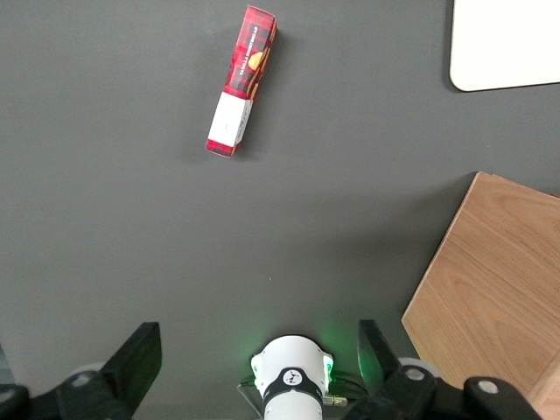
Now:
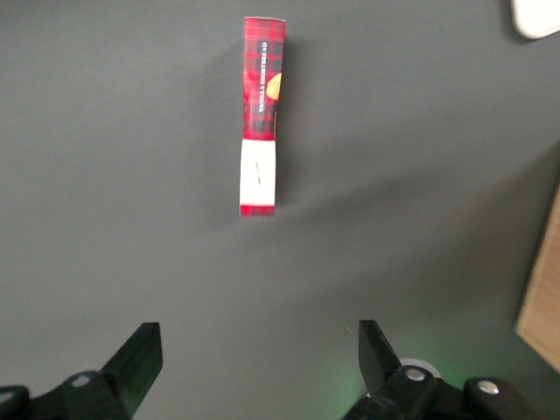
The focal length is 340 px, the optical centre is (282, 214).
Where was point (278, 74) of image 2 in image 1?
[260, 52]
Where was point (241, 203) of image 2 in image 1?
[208, 139]
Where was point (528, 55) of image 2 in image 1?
[455, 102]
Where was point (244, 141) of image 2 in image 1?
[223, 93]
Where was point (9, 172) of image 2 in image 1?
[40, 66]
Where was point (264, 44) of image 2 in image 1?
[256, 28]
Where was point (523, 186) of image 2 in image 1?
[432, 202]
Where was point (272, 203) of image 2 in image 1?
[232, 145]
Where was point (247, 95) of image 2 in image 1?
[234, 60]
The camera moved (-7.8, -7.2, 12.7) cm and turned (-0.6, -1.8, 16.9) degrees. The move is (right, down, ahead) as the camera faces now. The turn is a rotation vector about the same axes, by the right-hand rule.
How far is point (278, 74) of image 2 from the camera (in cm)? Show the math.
Same point in image 1: (260, 52)
Lens distortion: small
Corrected for the turn = (260, 52) rotated by (0.6, 1.8, -16.9) degrees = (224, 60)
Shift in x = 224 - 278 = -54 px
Pixels from centre = 224 - 282 = -58 px
Depth = (focal length × move right - pixels from centre × move ahead) / shift = (340 × (-7.8) - (-58) × 12.7) / (-54) = (-2652 - (-736.6)) / (-54) = -1915.4 / (-54) = 35.5 cm
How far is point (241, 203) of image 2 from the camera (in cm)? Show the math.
Same point in image 1: (208, 139)
Lens distortion: small
Corrected for the turn = (208, 139) rotated by (0.6, 1.8, -16.9) degrees = (200, 159)
Shift in y = 159 - 203 = -44 px
Pixels from centre = 159 - 214 = -55 px
Depth = (focal length × move down - pixels from centre × move ahead) / shift = (340 × (-7.2) - (-55) × 12.7) / (-44) = (-2448 - (-698.5)) / (-44) = -1749.5 / (-44) = 39.8 cm
